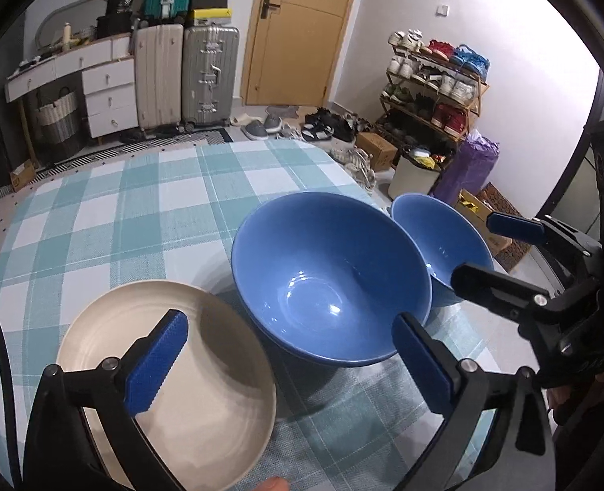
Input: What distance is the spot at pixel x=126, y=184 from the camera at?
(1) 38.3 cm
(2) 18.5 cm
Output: (1)
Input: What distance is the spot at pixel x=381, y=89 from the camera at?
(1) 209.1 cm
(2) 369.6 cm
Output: (1)
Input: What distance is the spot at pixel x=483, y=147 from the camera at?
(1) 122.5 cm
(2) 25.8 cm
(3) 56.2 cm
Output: (1)
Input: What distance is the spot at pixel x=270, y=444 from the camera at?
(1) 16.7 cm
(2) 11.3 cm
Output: (1)
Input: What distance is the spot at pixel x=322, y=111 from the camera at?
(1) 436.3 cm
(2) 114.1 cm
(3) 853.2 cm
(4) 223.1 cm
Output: (4)
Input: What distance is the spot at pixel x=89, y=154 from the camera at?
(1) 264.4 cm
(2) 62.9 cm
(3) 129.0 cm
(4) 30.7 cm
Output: (3)
